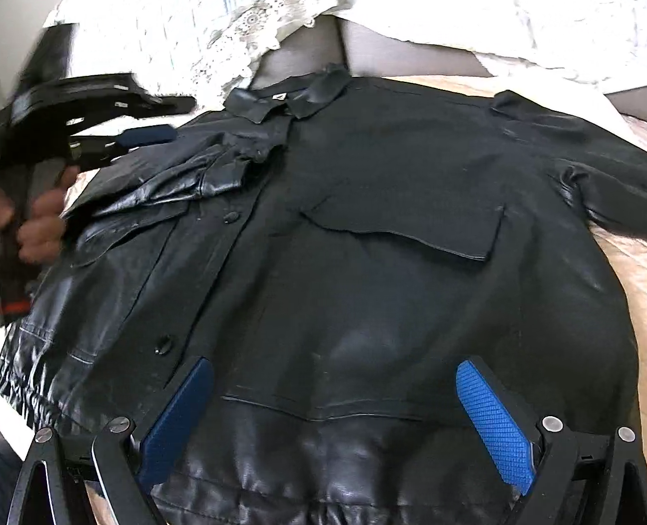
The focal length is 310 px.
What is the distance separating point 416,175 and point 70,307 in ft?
1.09

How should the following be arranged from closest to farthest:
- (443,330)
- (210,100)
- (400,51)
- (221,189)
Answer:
1. (443,330)
2. (221,189)
3. (400,51)
4. (210,100)

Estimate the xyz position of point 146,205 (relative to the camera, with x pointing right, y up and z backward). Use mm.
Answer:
(-203, 67, -308)

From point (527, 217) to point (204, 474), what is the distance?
0.25 m

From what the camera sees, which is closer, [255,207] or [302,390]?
[302,390]

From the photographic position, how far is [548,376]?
0.366 ft

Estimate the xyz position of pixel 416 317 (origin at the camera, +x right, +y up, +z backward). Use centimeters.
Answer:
(5.0, -2.9, -16.0)

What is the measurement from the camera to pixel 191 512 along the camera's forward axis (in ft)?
0.36

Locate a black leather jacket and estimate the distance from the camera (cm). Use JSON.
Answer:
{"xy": [384, 289], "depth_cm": 18.1}

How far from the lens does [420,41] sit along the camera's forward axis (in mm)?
398

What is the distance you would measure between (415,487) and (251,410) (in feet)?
0.29

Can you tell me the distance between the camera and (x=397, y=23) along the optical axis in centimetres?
39.5

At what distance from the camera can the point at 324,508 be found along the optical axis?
0.346ft

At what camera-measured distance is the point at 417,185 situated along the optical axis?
23.5 centimetres

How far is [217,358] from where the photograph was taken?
166mm

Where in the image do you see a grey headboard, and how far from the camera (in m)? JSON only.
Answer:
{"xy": [384, 49], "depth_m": 0.440}

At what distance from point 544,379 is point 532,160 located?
0.18 metres

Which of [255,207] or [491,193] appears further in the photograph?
[255,207]

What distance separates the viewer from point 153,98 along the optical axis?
0.20 m
